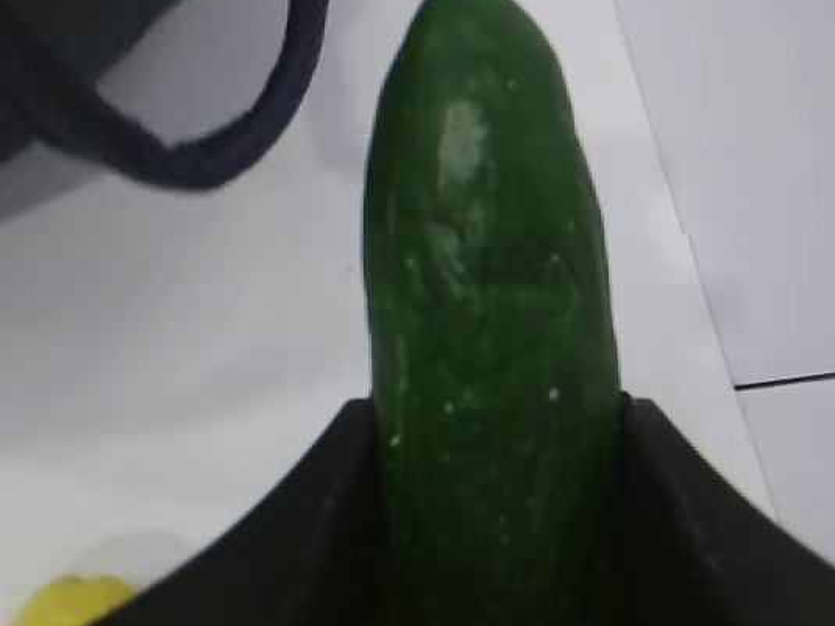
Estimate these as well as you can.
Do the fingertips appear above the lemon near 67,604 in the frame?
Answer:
yes
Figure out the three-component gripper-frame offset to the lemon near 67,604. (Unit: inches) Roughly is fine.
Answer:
5 inches to the left, 4 inches down, 3 inches forward
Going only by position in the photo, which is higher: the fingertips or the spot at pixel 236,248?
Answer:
the spot at pixel 236,248
